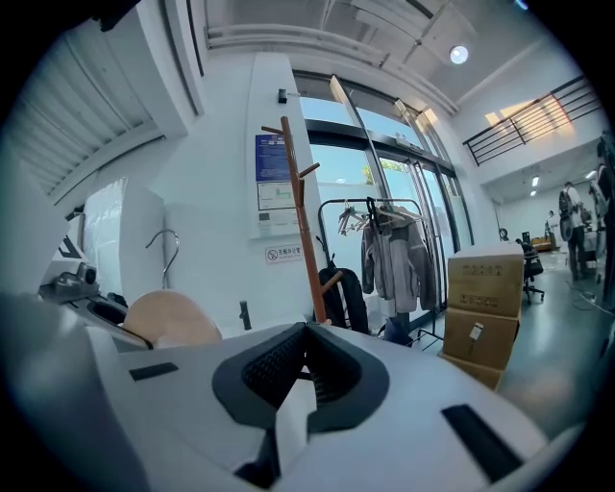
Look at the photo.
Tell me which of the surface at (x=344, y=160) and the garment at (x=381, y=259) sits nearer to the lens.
the garment at (x=381, y=259)
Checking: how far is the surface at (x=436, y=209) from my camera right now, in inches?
approximately 70 in
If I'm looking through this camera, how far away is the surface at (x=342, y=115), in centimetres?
approximately 159 cm
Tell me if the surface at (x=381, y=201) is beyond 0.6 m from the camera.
yes
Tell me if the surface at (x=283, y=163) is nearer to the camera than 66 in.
yes
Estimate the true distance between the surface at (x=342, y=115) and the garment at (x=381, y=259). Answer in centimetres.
approximately 203 cm
